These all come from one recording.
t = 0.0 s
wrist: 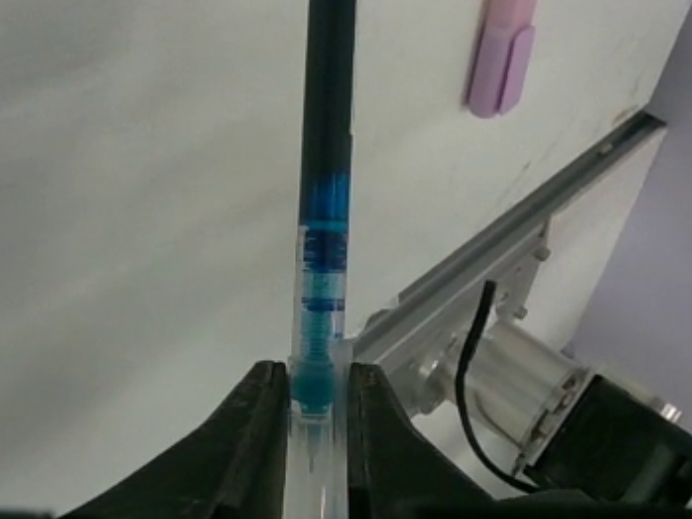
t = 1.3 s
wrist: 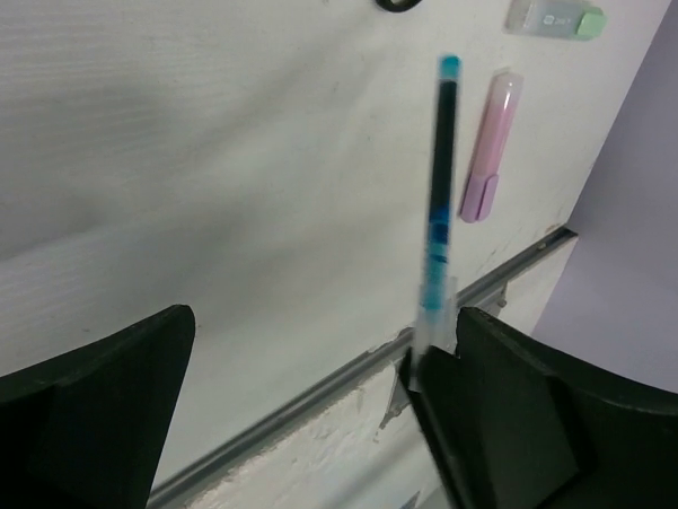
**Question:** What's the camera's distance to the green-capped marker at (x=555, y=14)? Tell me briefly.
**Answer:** 285 mm, roughly.

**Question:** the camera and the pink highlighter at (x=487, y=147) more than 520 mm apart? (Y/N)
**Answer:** N

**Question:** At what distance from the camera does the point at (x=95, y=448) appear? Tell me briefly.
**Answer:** It's 91 mm away.

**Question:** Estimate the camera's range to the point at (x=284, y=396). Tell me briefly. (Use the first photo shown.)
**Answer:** Somewhere near 139 mm.

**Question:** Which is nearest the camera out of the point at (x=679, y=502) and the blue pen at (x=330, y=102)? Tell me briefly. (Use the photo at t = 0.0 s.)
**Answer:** The blue pen at (x=330, y=102) is nearer the lens.

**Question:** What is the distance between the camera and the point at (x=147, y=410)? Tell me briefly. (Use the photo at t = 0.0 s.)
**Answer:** Close to 284 mm.

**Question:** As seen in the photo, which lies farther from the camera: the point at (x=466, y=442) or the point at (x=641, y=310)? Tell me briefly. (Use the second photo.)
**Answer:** It would be the point at (x=641, y=310).

